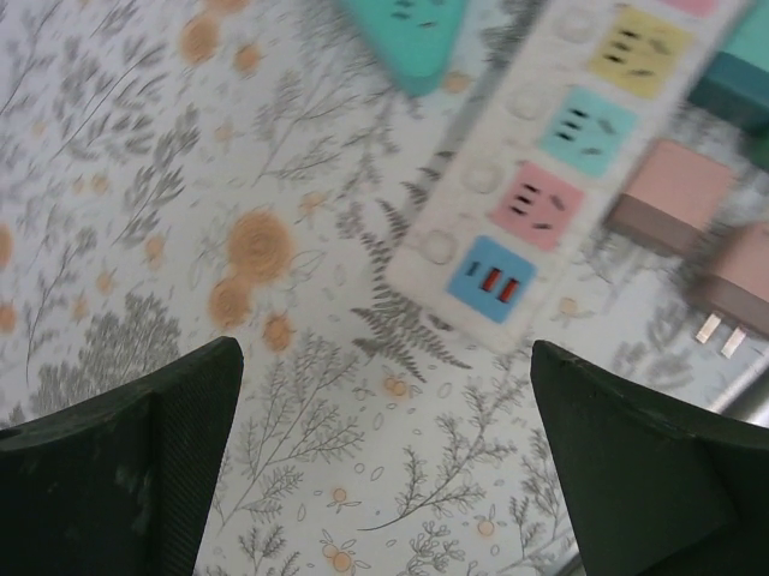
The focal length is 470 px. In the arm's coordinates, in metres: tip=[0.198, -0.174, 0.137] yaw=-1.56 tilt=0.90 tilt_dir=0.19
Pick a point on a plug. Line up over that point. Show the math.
Plug: at (666, 207)
Going straight down, the gripper lands at: (437, 323)
Offset right in the picture ≈ 0.113 m
Offset up in the picture ≈ 0.058 m
Picture right, in the arm's axes = (cos(yaw), sin(yaw)) = (cos(-1.56), sin(-1.56)) = (0.011, -1.000)
Picture up, in the arm's axes = (-sin(yaw), cos(yaw)) = (1.000, 0.011)
Move = offset right * picture right + offset up * picture up = 0.113 * (0.011, -1.000) + 0.058 * (1.000, 0.011) = (0.059, -0.112) m
Target = tip + move = (0.198, -0.174) + (0.059, -0.112) = (0.257, -0.286) m
Length of the move = sqrt(0.059^2 + (-0.112)^2) = 0.127 m
Lined up before moving (within 0.02 m)? 0.127 >= 0.02, so no
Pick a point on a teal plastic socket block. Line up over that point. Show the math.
Teal plastic socket block: at (412, 35)
Going straight down, the gripper lands at: (437, 323)
Offset right in the picture ≈ -0.006 m
Offset up in the picture ≈ 0.150 m
Picture right, in the arm's axes = (cos(yaw), sin(yaw)) = (cos(-1.56), sin(-1.56)) = (0.011, -1.000)
Picture up, in the arm's axes = (-sin(yaw), cos(yaw)) = (1.000, 0.011)
Move = offset right * picture right + offset up * picture up = -0.006 * (0.011, -1.000) + 0.150 * (1.000, 0.011) = (0.150, 0.008) m
Target = tip + move = (0.198, -0.174) + (0.150, 0.008) = (0.348, -0.166) m
Length of the move = sqrt(0.150^2 + 0.008^2) = 0.150 m
Lined up before moving (within 0.02 m)? 0.150 >= 0.02, so no
